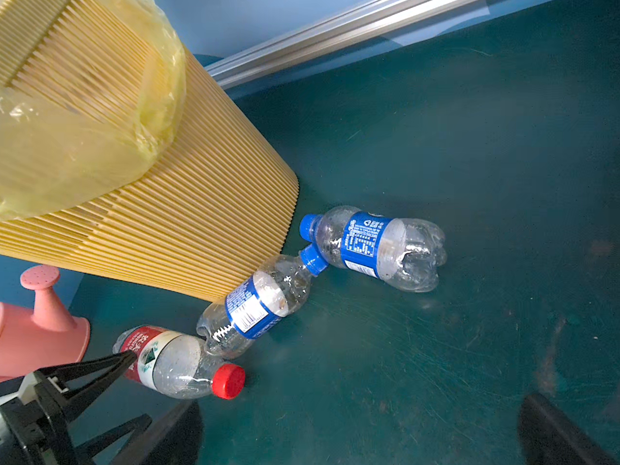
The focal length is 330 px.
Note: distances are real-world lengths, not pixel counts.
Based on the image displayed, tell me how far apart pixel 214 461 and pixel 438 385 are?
25.4cm

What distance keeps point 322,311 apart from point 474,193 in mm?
199

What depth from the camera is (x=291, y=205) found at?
437mm

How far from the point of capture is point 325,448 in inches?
11.97

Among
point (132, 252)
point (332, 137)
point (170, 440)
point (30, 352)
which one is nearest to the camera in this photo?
point (170, 440)

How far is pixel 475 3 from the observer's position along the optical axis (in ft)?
1.26

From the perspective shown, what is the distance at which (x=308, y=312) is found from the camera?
1.222ft

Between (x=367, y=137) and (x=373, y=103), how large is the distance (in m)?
0.06

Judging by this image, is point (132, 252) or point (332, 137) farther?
point (332, 137)

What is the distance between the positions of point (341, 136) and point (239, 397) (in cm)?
33.1

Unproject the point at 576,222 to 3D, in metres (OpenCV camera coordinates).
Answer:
(0.226, -0.008, 0.253)

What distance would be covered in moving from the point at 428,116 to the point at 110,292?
23.38 inches

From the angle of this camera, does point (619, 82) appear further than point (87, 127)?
Yes

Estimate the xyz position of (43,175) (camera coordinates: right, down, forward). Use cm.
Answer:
(-16.1, -3.3, 22.2)

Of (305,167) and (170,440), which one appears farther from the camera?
(305,167)

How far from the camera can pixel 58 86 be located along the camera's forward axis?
227 mm

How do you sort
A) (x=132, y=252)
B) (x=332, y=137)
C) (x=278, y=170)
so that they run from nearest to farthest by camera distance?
(x=132, y=252) → (x=278, y=170) → (x=332, y=137)

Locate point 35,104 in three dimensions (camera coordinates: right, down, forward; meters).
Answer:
(-0.150, -0.066, 0.200)

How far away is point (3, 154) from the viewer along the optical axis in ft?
0.67

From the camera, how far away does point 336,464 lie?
11.50 inches

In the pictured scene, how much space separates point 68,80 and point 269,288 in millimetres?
217

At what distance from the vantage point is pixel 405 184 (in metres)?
0.36

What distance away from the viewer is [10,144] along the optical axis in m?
0.20
